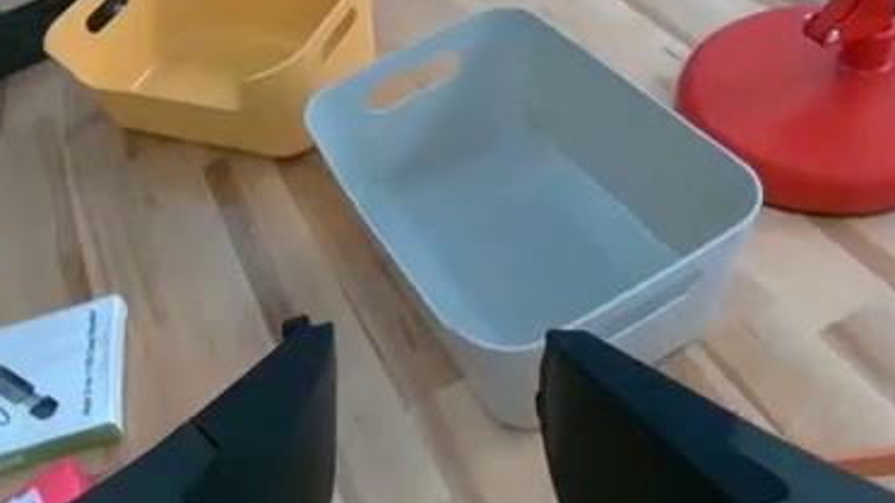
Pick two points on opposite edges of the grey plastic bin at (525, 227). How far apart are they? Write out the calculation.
True size: about 20.7 cm
Edge pixels: (448, 28), (663, 359)
Apparent size = sqrt((663 - 448)^2 + (359 - 28)^2) = 395 px
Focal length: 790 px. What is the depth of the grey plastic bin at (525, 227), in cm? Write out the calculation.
Depth = focal length * true size / apparent size = 790 * 20.7 / 395 = 41.4 cm
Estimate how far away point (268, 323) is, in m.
0.418
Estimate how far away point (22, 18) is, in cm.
66.4
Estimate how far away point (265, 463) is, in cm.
6.7
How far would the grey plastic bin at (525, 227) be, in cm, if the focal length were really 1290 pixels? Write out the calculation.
Depth = focal length * true size / apparent size = 1290 * 20.7 / 395 = 67.6 cm
